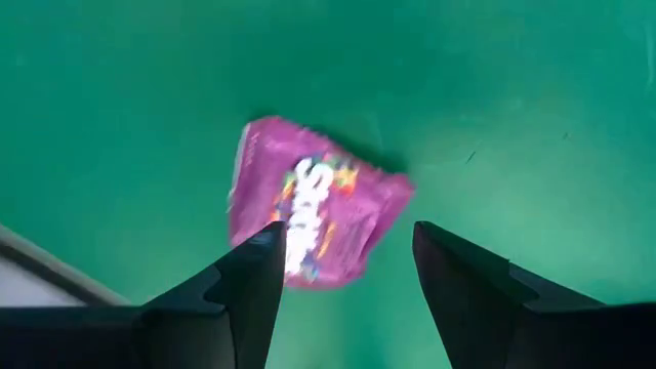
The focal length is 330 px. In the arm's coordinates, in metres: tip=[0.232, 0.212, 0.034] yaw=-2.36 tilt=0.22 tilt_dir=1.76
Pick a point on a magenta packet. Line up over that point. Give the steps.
Magenta packet: at (312, 201)
Going straight down, the gripper lands at: (360, 196)
Offset right in the picture ≈ -0.020 m
Offset up in the picture ≈ -0.003 m
Picture right, in the arm's axes = (cos(yaw), sin(yaw)) = (cos(-2.36), sin(-2.36)) = (-0.710, -0.704)
Picture up, in the arm's axes = (-sin(yaw), cos(yaw)) = (0.704, -0.710)
Move = offset right × picture right + offset up × picture up = -0.020 × (-0.710, -0.704) + (-0.003) × (0.704, -0.710) = (0.012, 0.016) m
Target = tip + move = (0.232, 0.212) + (0.012, 0.016) = (0.244, 0.228) m
Distance to move = √(0.012² + 0.016²) = 0.02000 m
Lined up before moving (within 0.02 m)? 0.02000 ≥ 0.02, so no
